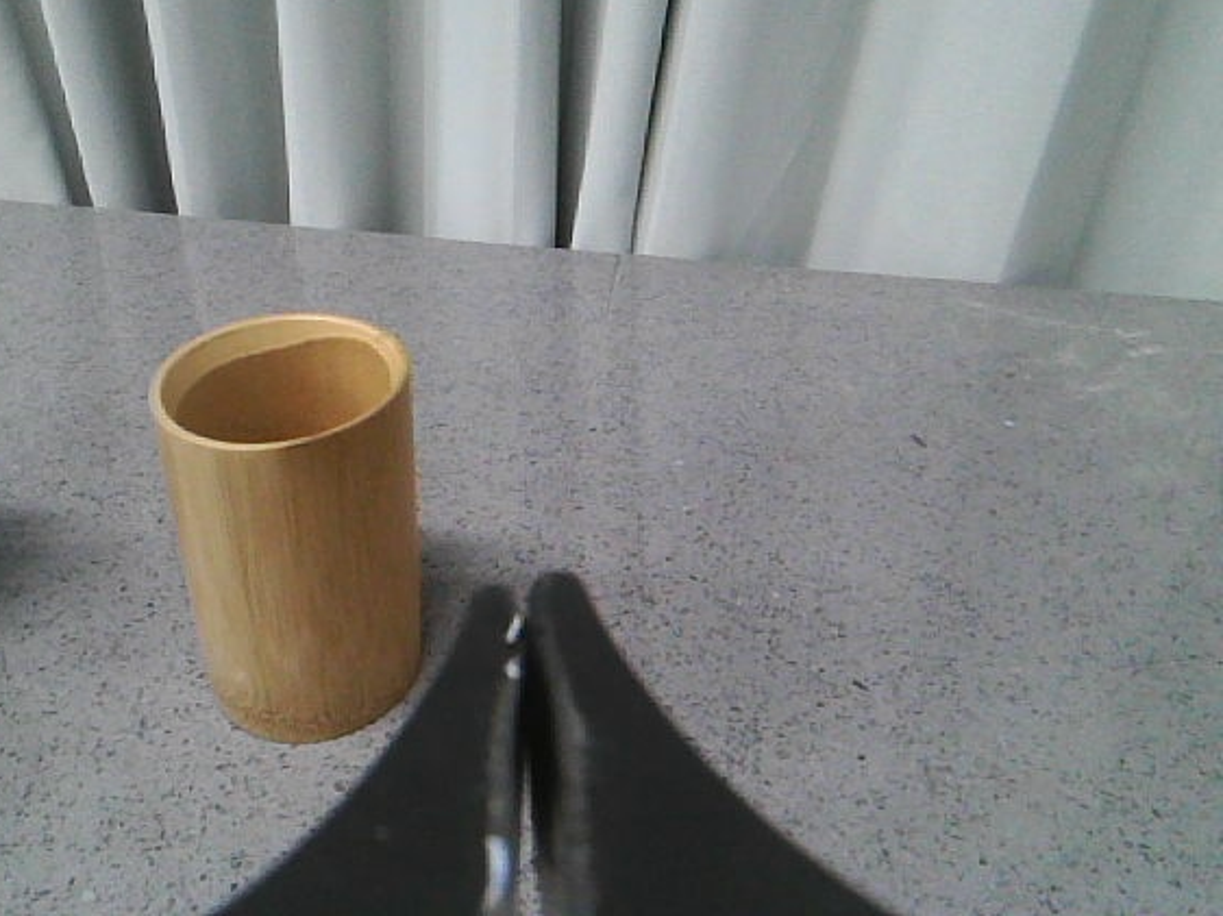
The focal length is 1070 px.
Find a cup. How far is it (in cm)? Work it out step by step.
Position in the image: (281, 410)
Edge pixels: (277, 317), (298, 740)
Size in the image = √((298 − 277)² + (740 − 317)²) = 424 px
Actual size ≈ 14.6 cm
Distance = focal length × actual size / size in the image = 1070 × 14.6 / 424 = 36.8 cm
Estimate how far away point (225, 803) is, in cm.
35.5
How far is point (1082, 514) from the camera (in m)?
0.490
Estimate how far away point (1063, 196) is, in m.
0.674
